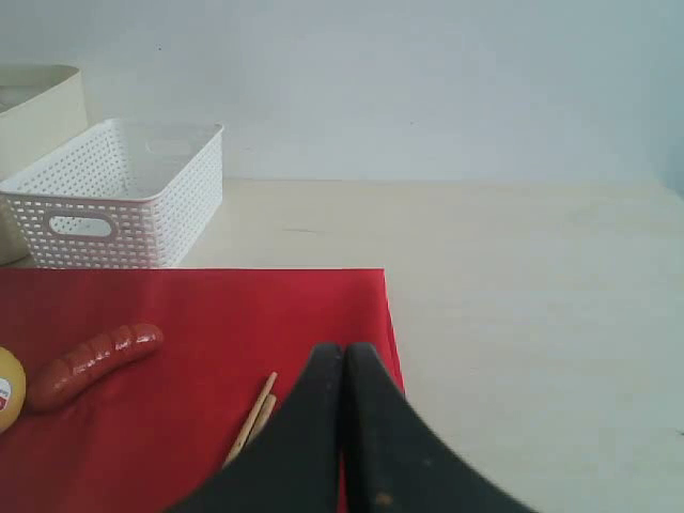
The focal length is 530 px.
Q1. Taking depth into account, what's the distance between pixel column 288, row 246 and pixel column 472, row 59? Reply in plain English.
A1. My estimate is 12.0 inches.

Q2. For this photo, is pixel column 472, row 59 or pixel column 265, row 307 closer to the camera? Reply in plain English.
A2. It's pixel column 265, row 307.

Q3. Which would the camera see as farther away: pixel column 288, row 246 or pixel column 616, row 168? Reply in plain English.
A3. My answer is pixel column 616, row 168.

